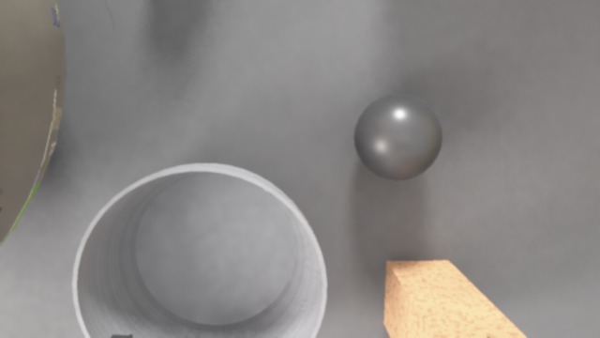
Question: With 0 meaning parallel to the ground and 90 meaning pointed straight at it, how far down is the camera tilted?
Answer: Around 80 deg.

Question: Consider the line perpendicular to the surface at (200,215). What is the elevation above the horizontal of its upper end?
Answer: Around 90 deg.

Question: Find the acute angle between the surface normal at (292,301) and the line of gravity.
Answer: Around 74 deg.

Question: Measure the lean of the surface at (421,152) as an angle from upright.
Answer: Around 67 deg.

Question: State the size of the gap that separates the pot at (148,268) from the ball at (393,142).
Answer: Around 4 centimeters.

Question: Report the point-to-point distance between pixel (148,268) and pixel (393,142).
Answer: Around 15 centimeters.

